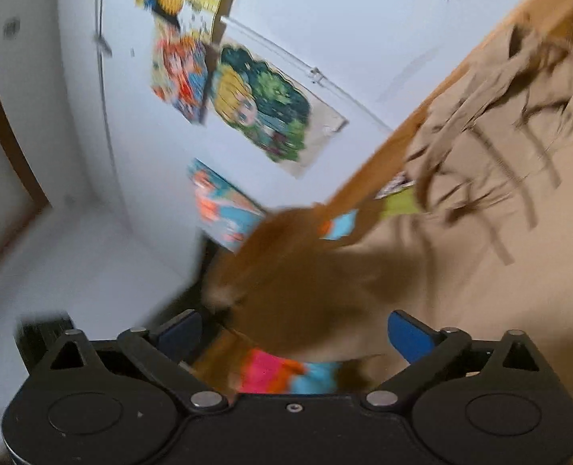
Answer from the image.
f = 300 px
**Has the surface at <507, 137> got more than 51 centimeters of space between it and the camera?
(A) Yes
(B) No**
B

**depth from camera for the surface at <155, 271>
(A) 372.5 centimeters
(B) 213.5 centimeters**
B

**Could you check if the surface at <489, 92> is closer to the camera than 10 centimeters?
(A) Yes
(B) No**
B

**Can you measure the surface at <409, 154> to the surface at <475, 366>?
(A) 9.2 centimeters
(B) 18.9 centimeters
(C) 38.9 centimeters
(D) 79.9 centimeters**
C

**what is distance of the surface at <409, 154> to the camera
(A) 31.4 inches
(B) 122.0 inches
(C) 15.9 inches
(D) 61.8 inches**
C

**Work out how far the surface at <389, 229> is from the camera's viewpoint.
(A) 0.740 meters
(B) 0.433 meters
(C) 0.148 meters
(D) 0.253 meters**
B

